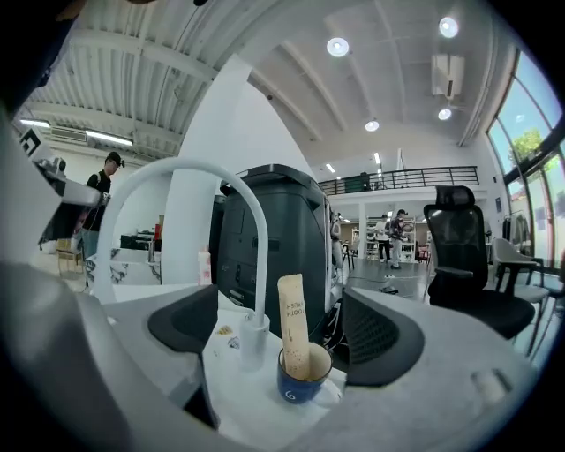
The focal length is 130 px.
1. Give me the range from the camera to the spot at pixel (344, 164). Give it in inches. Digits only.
207.2
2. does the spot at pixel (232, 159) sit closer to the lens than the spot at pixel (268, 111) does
Yes
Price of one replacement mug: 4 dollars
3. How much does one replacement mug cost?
One replacement mug costs 4 dollars.
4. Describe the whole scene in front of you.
You are in a bright, open indoor space with white walls, ceiling lights and large windows on the right. Close to you is a white surface holding a blue cup with a paper packet in it and a curved white tube-like fixture, with a large dark case behind them. Further back are a black office chair, a few people and an upper level with a black railing.
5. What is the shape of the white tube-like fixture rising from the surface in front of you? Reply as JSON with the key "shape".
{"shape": "arch"}
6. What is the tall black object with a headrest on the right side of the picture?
It is an office chair.
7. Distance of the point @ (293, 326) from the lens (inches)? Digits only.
6.7
